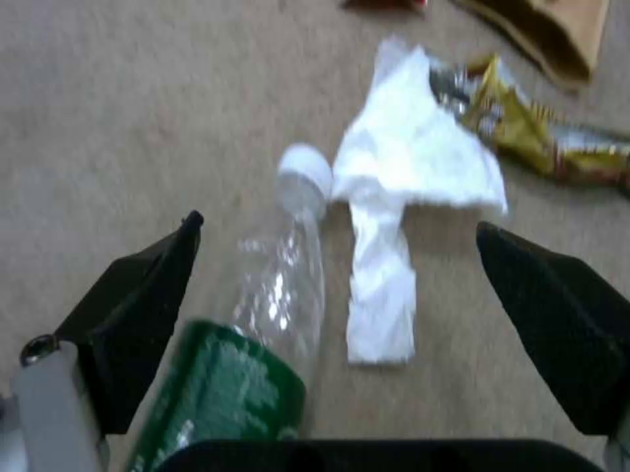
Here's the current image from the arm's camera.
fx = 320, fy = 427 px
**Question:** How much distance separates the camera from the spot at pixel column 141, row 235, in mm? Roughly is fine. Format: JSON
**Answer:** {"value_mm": 195}

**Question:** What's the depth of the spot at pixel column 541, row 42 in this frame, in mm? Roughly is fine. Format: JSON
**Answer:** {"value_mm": 292}

